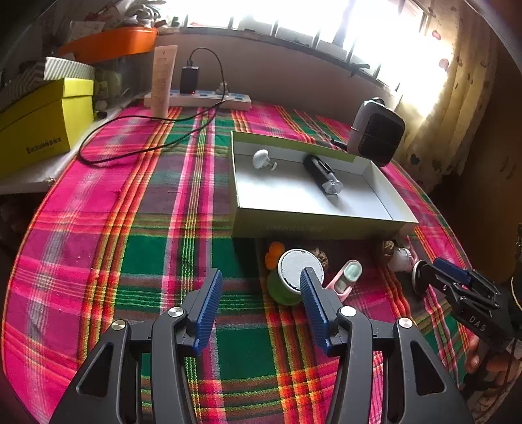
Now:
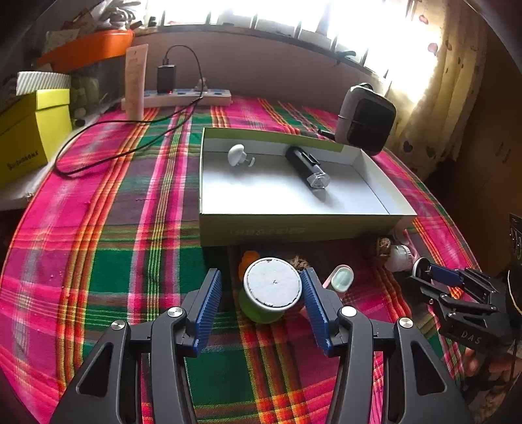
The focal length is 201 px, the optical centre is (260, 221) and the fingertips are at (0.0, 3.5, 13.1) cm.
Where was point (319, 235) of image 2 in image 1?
[333, 234]
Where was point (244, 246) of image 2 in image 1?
[270, 239]
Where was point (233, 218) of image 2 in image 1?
[264, 213]
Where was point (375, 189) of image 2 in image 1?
[381, 198]
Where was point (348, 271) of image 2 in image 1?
[358, 265]
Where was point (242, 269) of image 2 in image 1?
[271, 258]
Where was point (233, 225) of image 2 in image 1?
[264, 220]
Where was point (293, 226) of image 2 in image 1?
[312, 224]
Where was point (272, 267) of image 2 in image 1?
[300, 257]
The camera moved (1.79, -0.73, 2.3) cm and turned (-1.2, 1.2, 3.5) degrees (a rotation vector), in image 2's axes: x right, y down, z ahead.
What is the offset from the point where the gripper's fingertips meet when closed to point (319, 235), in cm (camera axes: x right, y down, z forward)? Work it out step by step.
Match in image 1: (333, 234)
Lens distortion: too large to triangulate
Depth by eye ≈ 16.8 cm
Right of the camera = (x - centre x) × depth / focal length = (319 - 260) × 16.8 / 201 = 4.9 cm
Down from the camera = (y - centre y) × depth / focal length = (235 - 221) × 16.8 / 201 = 1.2 cm
From the fingertips = (right, down, depth) - fingertips = (4.9, 1.2, 16.8) - (0.0, 3.5, 13.1) = (4.9, -2.3, 3.7) cm
Between the fingers? no
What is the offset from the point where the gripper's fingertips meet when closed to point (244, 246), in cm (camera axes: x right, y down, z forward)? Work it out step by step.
Match in image 1: (270, 239)
Lens distortion: small
With the camera's turn undone = (270, 239) rotated by (1.2, -1.2, -3.5) degrees = (267, 234)
Shift in x = 267 - 244 = 23 px
Pixels from centre = 267 - 260 = 7 px
Depth = (focal length × move right - pixels from centre × move ahead) / shift = (201 × 1.79 - 7 × 2.3) / 23 = (359.79 - 16.1) / 23 = 343.69 / 23 = 14.9 cm
Right of the camera = (x - centre x) × depth / focal length = (244 - 260) × 14.9 / 201 = -1.2 cm
Down from the camera = (y - centre y) × depth / focal length = (246 - 221) × 14.9 / 201 = 1.9 cm
From the fingertips = (right, down, depth) - fingertips = (-1.2, 1.9, 14.9) - (0.0, 3.5, 13.1) = (-1.2, -1.6, 1.8) cm
Between the fingers? no
